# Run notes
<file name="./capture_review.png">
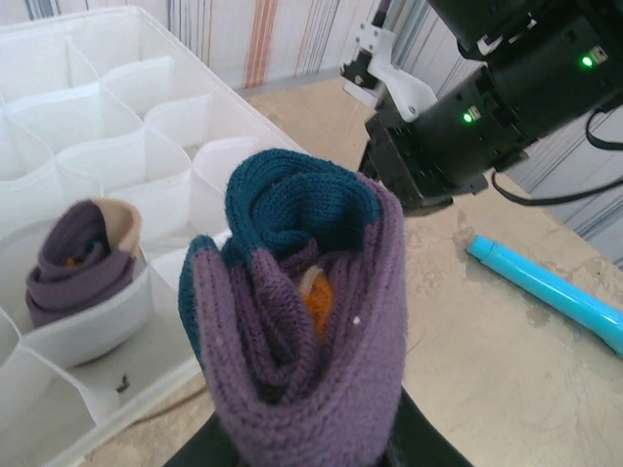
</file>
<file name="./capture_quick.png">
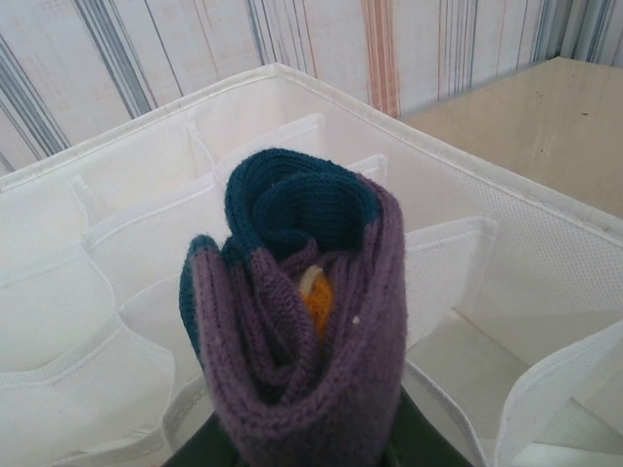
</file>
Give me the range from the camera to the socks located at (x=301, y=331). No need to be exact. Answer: Its depth is about 7 centimeters.
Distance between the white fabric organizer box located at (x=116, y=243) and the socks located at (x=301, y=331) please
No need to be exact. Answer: roughly 17 centimeters
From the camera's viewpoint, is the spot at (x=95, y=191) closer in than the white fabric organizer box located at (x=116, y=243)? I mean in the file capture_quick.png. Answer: Nope
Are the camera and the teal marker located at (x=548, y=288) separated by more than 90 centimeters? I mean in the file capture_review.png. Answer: Nope
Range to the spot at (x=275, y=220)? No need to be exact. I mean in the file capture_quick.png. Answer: Somewhere near 9 centimeters.
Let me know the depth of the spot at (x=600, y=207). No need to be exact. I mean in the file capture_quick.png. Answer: It's about 28 centimeters away.
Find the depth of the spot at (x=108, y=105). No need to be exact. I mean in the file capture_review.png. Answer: Close to 33 centimeters.
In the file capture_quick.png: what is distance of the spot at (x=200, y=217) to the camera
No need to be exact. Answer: 22 centimeters.
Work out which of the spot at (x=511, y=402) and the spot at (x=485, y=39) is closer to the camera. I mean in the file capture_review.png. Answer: That would be the spot at (x=485, y=39).
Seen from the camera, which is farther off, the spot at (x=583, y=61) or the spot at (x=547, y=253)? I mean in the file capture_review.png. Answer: Farther: the spot at (x=547, y=253)
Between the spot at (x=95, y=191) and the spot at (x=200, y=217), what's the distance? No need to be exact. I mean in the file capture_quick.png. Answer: Just about 8 centimeters.
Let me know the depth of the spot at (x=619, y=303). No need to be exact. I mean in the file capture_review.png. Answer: That's 50 centimeters.
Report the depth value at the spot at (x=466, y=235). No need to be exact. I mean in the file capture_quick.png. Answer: Around 17 centimeters.
